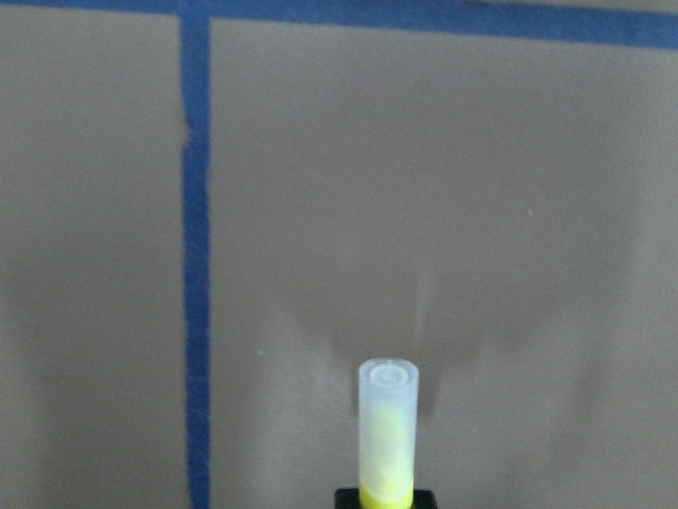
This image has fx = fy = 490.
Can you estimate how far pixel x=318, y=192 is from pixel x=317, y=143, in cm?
1.7 cm
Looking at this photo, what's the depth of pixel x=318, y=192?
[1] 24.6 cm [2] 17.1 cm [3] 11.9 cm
[2] 17.1 cm
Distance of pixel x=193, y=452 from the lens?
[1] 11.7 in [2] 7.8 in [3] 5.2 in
[2] 7.8 in
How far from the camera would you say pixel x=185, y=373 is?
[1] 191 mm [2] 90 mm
[1] 191 mm
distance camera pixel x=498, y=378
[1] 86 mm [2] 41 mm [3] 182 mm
[3] 182 mm
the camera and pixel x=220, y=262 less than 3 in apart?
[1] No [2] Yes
[1] No
